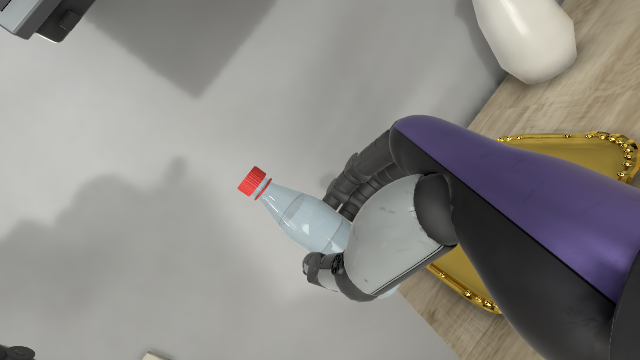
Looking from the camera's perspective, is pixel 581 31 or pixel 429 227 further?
pixel 581 31

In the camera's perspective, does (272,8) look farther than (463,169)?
Yes

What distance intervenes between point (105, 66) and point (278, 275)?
49.7 cm

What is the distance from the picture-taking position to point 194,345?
1.614 ft

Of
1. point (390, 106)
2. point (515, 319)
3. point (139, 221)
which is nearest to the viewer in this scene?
point (515, 319)

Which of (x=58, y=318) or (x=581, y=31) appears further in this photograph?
(x=581, y=31)

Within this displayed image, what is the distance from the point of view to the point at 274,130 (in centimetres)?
46.5

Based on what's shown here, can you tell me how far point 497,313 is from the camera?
27.1 cm

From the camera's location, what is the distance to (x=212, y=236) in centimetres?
46.8

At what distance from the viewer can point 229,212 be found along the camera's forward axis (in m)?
0.469

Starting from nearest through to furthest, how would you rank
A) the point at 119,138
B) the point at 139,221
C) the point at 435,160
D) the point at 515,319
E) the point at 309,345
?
the point at 515,319 < the point at 435,160 < the point at 119,138 < the point at 139,221 < the point at 309,345

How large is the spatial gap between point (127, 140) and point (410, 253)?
49.4 centimetres

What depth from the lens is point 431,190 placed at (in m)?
0.118

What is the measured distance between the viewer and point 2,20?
0.691 feet

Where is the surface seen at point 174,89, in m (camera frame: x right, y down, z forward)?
(-0.260, -0.162, 0.415)

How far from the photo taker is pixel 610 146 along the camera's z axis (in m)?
0.292

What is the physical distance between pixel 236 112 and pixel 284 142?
0.106 metres

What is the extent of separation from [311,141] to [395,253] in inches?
15.02

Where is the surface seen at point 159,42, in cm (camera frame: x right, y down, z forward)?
(-27.6, -23.7, 40.0)

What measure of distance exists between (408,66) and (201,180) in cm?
49.6

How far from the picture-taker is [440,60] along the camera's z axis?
52.7cm

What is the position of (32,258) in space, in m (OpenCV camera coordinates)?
(-0.499, 0.136, 0.404)

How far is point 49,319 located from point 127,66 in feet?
1.567
